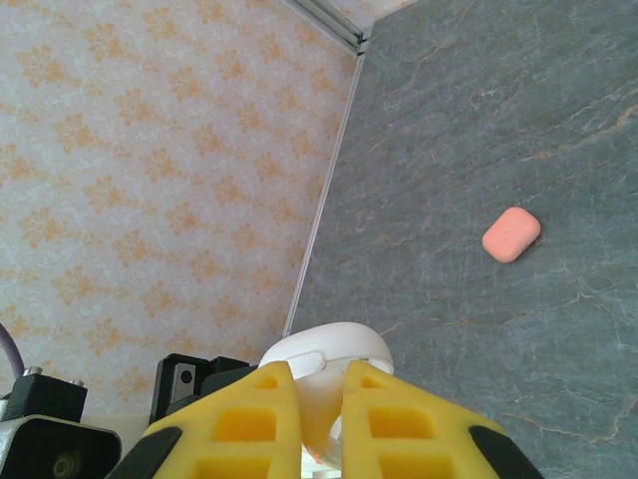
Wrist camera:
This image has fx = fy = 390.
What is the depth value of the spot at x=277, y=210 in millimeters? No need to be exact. The photo places the spot at x=277, y=210 at a depth of 778 mm.
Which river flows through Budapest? The Danube
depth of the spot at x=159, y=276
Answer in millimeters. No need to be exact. The spot at x=159, y=276 has a depth from the camera of 651 mm.
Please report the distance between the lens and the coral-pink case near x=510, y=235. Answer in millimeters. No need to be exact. The coral-pink case near x=510, y=235 sits 420 mm from the camera.
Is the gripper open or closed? The gripper is mostly closed, with a narrow gap between its fingers.
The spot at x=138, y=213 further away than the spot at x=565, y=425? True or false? True.
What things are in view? Small pink rounded object, white rounded object, yellow gripper fingers, black hardware, grey stone-look surface, floral-patterned wall
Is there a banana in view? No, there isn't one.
